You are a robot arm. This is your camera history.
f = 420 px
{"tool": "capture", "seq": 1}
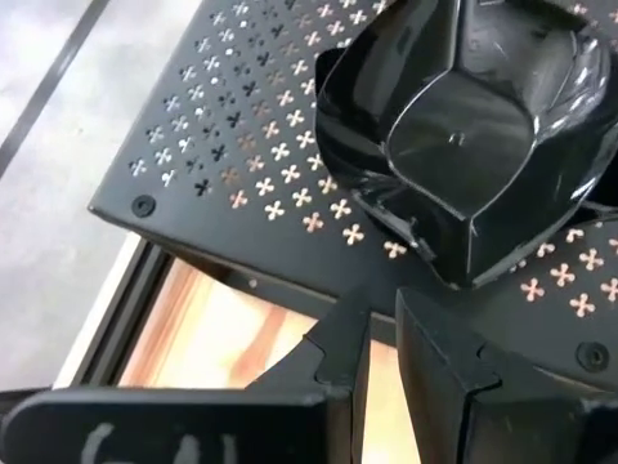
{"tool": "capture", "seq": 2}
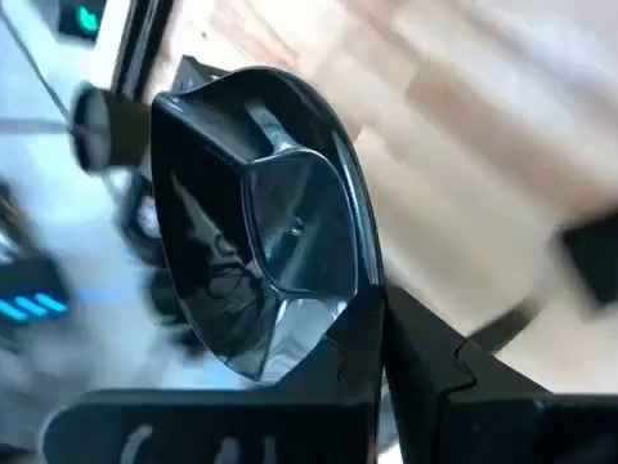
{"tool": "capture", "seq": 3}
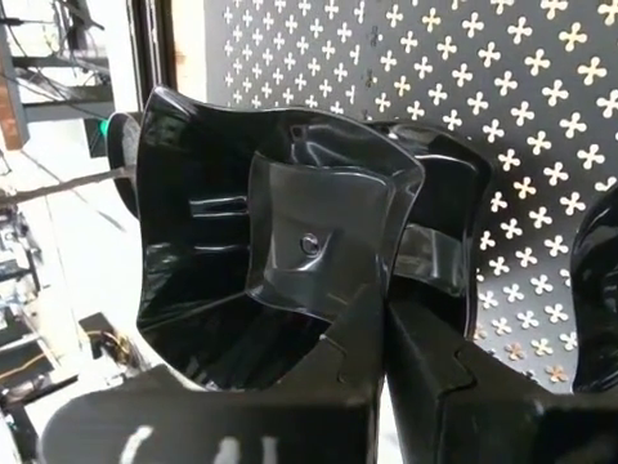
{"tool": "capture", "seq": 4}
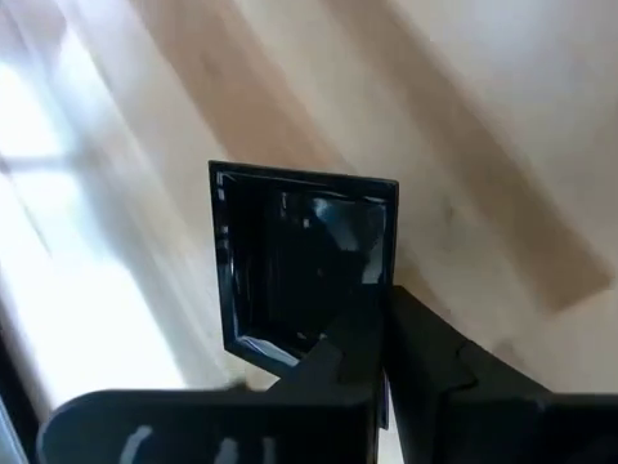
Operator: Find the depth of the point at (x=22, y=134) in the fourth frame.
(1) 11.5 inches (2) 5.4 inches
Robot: 1
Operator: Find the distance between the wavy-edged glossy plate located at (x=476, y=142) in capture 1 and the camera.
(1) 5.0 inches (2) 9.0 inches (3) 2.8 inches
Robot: 1
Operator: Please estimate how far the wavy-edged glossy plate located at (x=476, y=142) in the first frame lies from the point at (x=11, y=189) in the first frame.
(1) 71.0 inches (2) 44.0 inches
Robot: 1
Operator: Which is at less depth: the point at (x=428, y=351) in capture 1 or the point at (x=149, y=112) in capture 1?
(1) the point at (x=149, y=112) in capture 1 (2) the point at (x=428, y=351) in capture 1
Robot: 2
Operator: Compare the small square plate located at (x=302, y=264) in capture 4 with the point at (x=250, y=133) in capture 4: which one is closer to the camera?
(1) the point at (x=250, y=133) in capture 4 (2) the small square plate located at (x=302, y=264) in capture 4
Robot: 2
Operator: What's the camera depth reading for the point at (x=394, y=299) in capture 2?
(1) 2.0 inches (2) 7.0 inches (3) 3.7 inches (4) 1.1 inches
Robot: 3
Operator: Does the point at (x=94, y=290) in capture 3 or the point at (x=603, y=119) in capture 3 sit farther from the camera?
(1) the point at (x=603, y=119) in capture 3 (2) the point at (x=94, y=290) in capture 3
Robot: 2
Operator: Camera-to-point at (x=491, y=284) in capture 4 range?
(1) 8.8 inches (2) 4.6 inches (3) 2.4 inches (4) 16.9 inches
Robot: 2
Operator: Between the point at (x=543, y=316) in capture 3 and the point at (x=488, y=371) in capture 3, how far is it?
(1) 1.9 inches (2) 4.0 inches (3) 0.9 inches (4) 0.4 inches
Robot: 2
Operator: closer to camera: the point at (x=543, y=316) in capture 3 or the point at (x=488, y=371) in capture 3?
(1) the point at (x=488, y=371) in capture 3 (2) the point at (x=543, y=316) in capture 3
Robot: 1
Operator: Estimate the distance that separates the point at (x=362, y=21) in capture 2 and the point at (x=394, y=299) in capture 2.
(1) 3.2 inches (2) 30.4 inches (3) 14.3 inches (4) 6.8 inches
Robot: 3
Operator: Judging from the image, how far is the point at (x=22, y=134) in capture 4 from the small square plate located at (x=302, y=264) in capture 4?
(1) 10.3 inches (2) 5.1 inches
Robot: 1
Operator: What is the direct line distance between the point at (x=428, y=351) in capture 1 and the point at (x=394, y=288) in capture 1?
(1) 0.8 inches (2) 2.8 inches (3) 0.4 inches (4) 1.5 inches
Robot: 2
